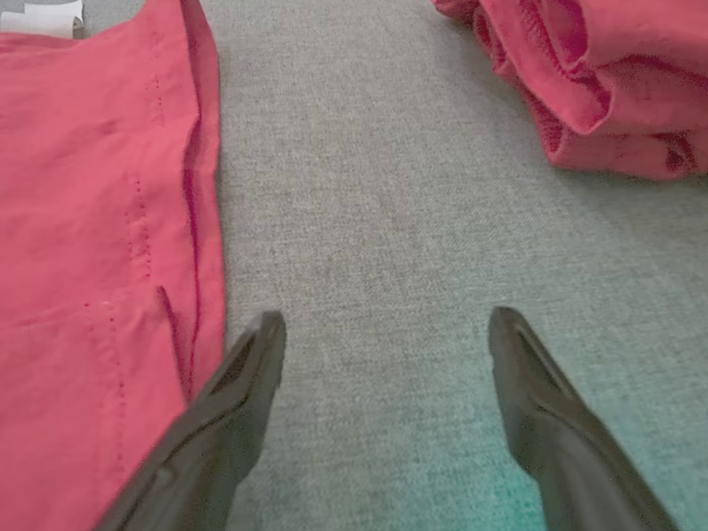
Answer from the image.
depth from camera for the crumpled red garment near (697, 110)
13.5 cm
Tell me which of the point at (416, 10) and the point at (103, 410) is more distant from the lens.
the point at (416, 10)
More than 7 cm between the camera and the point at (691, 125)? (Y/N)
Y
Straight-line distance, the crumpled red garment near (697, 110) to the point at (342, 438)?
12.9 cm
